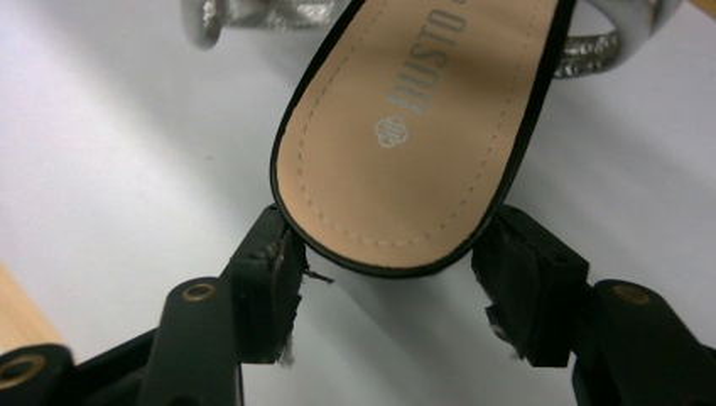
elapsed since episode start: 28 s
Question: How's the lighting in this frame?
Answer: It's uneven, with a bright patch on the left and soft shadows around the shoe.

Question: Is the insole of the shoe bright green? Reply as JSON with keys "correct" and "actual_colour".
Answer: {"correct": false, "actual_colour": "tan"}

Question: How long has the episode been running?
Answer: 28 s

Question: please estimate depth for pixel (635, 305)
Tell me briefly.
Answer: About 63 mm from the camera.

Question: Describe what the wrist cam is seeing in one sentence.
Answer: A sandal with a tan insole, black edging and silvery straps sits on a pale surface, with its rounded end between two black gripper fingers.

